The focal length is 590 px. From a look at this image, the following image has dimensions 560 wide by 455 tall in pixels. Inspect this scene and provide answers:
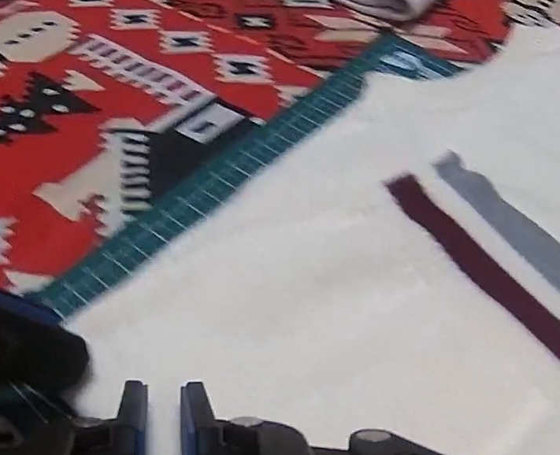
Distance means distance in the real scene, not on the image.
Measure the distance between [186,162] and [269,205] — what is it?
2.10 inches

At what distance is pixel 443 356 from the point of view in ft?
0.622

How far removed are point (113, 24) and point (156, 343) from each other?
0.765 ft

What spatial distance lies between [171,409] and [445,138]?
0.174 meters

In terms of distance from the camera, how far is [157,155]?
10.28 inches

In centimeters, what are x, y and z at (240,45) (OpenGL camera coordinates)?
(-2.0, 10.6, -32.9)

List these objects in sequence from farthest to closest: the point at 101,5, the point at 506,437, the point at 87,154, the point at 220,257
the point at 101,5 → the point at 87,154 → the point at 220,257 → the point at 506,437

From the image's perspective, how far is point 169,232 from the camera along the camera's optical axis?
0.226m

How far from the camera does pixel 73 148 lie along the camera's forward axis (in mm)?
258

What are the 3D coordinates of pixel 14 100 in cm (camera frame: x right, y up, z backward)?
(-13.7, 6.9, -28.1)

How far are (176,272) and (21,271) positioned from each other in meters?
0.063

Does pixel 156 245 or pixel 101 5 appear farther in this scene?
pixel 101 5

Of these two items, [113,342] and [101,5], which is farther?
[101,5]

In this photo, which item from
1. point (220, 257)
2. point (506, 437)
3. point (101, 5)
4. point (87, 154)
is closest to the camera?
point (506, 437)

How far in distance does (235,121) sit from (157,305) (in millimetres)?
120

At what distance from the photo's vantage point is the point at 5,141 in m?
0.260

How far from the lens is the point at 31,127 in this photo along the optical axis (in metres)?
0.268

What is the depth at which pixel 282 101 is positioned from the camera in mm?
295

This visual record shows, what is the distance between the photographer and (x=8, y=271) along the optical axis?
20.9cm

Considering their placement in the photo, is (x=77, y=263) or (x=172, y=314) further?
(x=77, y=263)

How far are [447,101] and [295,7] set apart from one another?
134 millimetres

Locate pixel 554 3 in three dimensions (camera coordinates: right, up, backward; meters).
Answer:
(0.243, 0.188, -0.436)

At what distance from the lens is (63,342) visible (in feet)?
0.471
